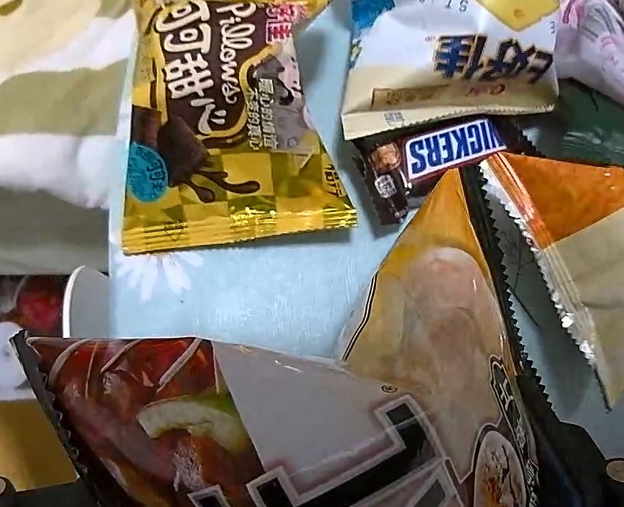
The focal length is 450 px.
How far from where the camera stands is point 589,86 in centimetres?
16.2

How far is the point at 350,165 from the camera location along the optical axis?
0.186 metres

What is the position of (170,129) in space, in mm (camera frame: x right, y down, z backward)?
(-49, -42, -145)

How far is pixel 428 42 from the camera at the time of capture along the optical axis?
15.0cm

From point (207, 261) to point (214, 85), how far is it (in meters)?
0.066

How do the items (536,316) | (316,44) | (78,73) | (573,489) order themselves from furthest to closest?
(78,73) > (316,44) > (536,316) > (573,489)

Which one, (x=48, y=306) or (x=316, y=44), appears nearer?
(x=316, y=44)

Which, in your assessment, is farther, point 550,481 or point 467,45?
point 467,45

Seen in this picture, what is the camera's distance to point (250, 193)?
0.163 metres

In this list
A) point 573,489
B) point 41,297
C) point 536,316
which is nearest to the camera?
point 573,489

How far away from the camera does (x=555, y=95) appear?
0.176 metres

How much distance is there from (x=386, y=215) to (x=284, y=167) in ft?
0.142

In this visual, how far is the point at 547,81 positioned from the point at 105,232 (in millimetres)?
442

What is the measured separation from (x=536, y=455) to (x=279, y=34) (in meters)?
0.137

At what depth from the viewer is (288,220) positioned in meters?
0.165

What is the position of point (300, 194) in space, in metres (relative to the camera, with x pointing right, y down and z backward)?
(-0.004, -0.021, -0.161)

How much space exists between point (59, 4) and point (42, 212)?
22.7cm

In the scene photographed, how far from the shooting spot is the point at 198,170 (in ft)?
0.513

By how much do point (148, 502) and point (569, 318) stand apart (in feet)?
0.497

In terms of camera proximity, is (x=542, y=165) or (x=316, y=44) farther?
(x=316, y=44)

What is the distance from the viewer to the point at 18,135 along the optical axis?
326 mm

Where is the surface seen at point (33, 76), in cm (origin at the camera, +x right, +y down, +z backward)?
(-26.8, -16.4, -34.6)

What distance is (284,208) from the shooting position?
164 millimetres
